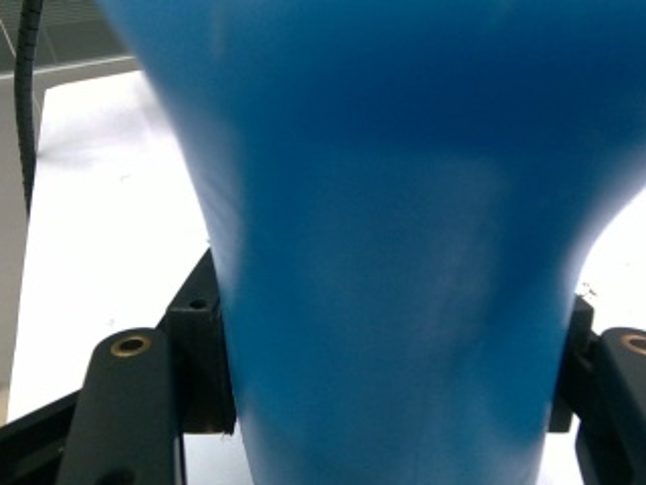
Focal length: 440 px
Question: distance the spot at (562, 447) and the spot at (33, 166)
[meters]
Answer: Around 0.389 metres.

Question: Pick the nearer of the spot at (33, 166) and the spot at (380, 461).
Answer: The spot at (380, 461) is closer.

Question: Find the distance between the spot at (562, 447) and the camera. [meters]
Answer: Looks like 0.141 metres.

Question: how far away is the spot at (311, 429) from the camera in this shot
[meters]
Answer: It's about 0.067 metres away.

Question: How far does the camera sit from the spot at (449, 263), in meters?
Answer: The depth is 0.051 metres.

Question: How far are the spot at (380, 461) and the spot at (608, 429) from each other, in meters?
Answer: Roughly 0.036 metres in a straight line.

